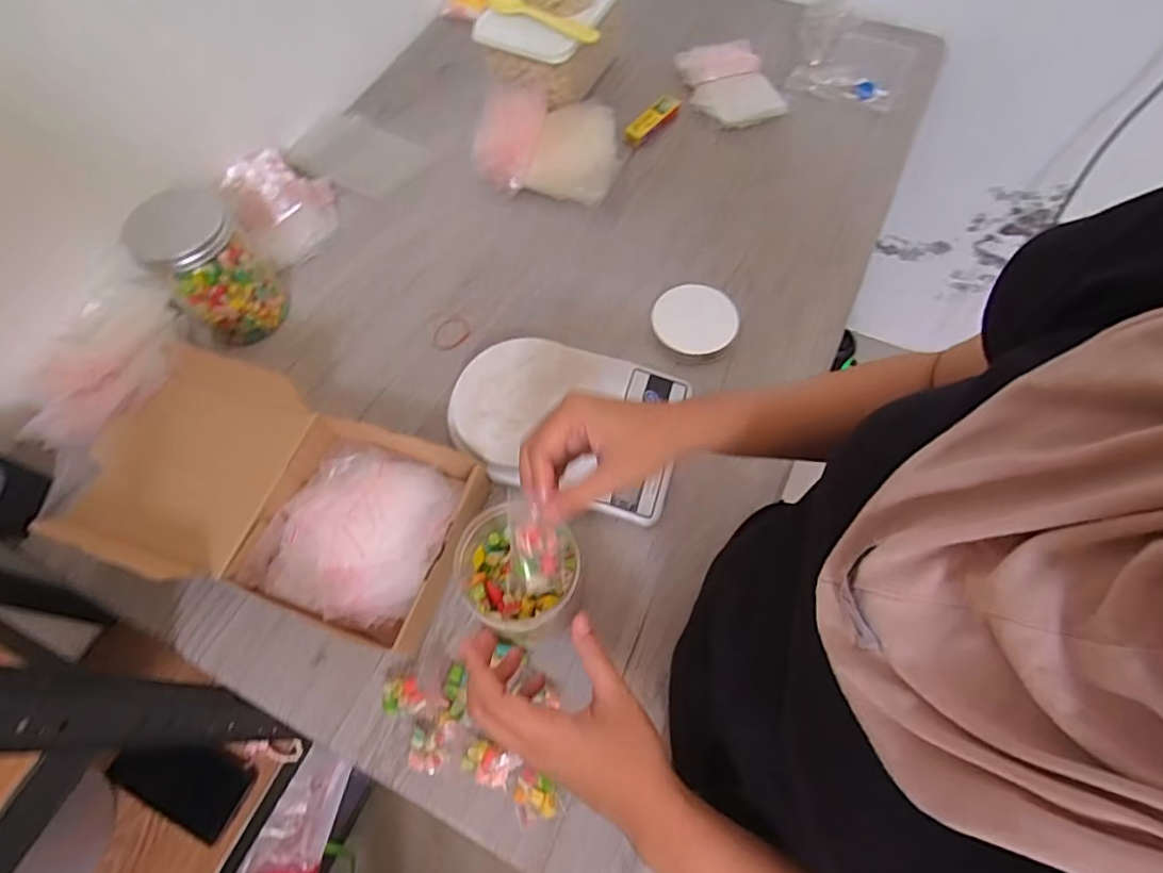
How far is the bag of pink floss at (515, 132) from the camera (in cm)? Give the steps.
Edge pixels: (525, 87), (495, 184)
Real span ≈ 12.1 cm
Span in the image = sqrt((525 - 495)^2 + (184 - 87)^2) = 102 px
Focal length ≈ 590 px
Distance = focal length * real span / span in the image = 590 * 12.1 / 102 = 70.0 cm
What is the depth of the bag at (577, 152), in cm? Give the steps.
Edge pixels: (597, 102), (559, 199)
Real span ≈ 12.5 cm
Span in the image = sqrt((597 - 559)^2 + (199 - 102)^2) = 104 px
Distance = focal length * real span / span in the image = 590 * 12.5 / 104 = 70.9 cm
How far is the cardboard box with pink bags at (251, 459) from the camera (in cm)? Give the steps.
Edge pixels: (102, 436), (450, 573)
Real span ≈ 32.9 cm
Span in the image = sqrt((450 - 102)^2 + (573 - 436)^2) = 374 px
Distance = focal length * real span / span in the image = 590 * 32.9 / 374 = 51.9 cm
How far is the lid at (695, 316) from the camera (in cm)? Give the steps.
Edge pixels: (650, 320), (740, 320)
Real span ≈ 9.3 cm
Span in the image = 740 - 650 = 90 px
Distance = focal length * real span / span in the image = 590 * 9.3 / 90 = 61.0 cm
